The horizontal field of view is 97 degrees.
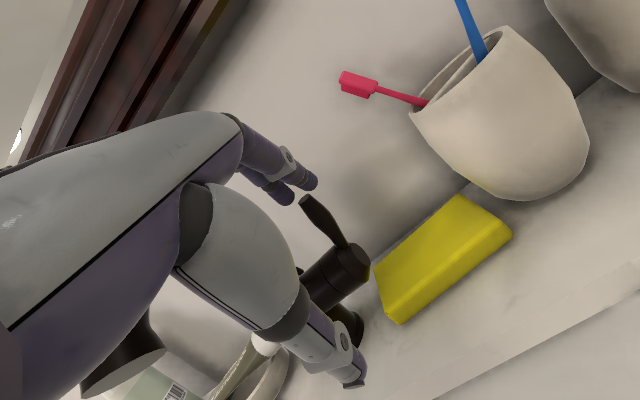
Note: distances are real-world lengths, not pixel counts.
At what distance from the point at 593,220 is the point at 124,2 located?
14.89 inches

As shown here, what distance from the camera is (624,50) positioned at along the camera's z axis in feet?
0.595

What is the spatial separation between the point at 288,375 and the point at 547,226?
284 millimetres

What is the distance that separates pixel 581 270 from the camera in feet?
0.507

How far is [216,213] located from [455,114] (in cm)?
16.6

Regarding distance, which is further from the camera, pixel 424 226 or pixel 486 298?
pixel 424 226

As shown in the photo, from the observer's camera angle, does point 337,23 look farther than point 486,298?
Yes

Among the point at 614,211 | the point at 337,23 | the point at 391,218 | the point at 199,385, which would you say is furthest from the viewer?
the point at 199,385

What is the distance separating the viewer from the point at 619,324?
0.499ft

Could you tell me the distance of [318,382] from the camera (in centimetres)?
26.5

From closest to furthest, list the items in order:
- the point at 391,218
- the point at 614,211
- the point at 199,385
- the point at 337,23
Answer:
the point at 614,211
the point at 337,23
the point at 391,218
the point at 199,385

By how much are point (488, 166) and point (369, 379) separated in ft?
0.589

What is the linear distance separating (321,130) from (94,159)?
245mm

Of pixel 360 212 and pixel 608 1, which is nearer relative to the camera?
pixel 608 1

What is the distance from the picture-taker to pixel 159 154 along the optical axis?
0.076 m

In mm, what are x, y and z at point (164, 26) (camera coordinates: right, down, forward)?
(-134, -149, 246)

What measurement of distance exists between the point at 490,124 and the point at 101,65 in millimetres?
328

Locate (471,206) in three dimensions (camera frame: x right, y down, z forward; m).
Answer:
(0.124, 0.005, 0.233)

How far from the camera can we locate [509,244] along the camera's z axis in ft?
0.668

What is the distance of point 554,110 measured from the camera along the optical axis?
0.567 ft

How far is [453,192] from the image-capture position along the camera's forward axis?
304mm

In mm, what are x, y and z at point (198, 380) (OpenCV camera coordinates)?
(-198, 294, 465)

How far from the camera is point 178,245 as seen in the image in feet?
0.234
